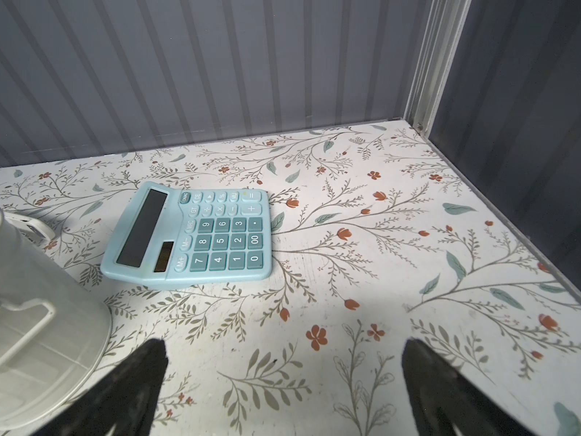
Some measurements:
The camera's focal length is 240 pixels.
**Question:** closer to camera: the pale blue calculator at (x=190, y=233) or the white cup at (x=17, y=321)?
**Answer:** The white cup is nearer the lens.

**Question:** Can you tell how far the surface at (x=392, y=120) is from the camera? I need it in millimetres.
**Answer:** 467 mm.

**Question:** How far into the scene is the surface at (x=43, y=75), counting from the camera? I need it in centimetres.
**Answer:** About 36.3 cm from the camera.

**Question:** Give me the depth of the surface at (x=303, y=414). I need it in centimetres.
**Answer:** The camera is 16.3 cm from the surface at (x=303, y=414).

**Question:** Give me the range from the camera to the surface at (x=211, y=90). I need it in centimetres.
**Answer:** I'd estimate 40.3 cm.

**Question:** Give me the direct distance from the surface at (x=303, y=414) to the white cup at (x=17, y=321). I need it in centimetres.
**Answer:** Somewhere around 17.3 cm.

